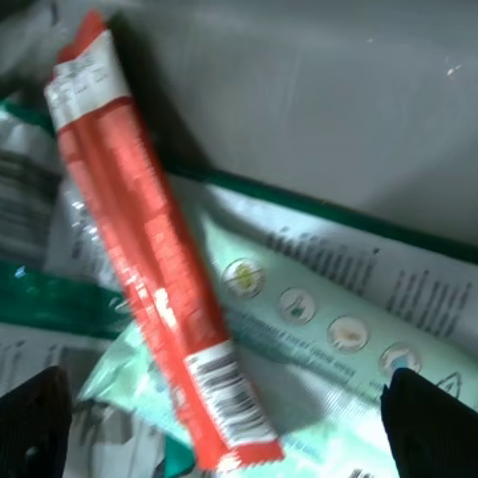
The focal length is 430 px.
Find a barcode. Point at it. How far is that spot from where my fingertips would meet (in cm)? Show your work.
Where the fingertips would meet: pixel (218, 392), depth ≈ 9.5 cm
Barcode: pixel (225, 389), depth ≈ 13.0 cm
Ahead = object depth − fingertip depth = 13.0 − 9.5 = 3.5 cm
Right of the fingertips ≈ 0.2 cm
Down from the fingertips ≈ 1.2 cm
Total distance = √(ahead² + right² + down²) = √(3.5² + 0.2² + 1.2²) = 3.7 cm
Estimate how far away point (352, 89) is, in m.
0.147
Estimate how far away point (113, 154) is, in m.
0.138
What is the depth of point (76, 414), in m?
0.164
